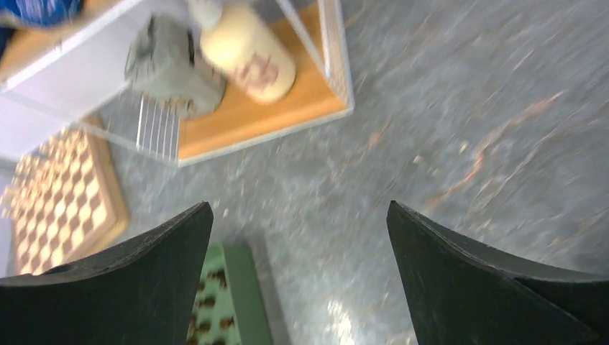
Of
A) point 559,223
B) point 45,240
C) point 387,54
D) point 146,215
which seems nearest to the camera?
point 559,223

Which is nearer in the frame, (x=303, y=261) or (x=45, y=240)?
(x=303, y=261)

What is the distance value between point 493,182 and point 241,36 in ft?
0.999

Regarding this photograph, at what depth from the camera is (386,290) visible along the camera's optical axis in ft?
1.058

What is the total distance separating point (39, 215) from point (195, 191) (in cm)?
39.4

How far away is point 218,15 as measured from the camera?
0.332 meters

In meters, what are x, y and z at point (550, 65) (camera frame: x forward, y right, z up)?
(0.311, 0.249, 0.108)

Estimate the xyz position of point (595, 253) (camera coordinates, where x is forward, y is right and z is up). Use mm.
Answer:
(259, 244, -68)

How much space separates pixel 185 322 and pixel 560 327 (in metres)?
0.114

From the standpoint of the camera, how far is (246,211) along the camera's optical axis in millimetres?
427

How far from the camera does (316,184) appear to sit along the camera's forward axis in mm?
392

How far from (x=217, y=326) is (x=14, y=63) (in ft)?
1.167

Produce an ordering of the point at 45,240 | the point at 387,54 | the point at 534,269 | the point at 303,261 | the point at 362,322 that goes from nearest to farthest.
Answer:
the point at 534,269, the point at 362,322, the point at 303,261, the point at 387,54, the point at 45,240

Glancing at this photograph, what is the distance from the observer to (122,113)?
62.7 centimetres

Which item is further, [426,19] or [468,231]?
[426,19]

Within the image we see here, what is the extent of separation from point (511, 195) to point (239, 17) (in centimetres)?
33.5

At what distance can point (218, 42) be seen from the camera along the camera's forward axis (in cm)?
34.3

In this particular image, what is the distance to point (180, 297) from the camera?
11.1 centimetres

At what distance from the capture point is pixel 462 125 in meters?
0.333

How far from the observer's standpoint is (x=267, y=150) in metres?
0.440

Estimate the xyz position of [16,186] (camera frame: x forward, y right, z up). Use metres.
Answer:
(0.735, -0.694, -0.034)

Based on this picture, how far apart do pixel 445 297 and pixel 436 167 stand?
266 millimetres

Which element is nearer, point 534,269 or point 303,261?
point 534,269
